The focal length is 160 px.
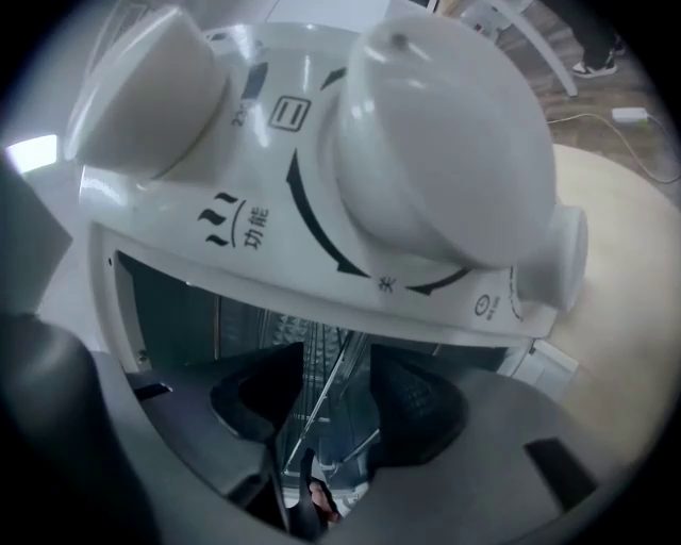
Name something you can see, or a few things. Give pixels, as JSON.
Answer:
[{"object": "wire rack", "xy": [347, 357]}]

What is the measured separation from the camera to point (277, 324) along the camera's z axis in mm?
308
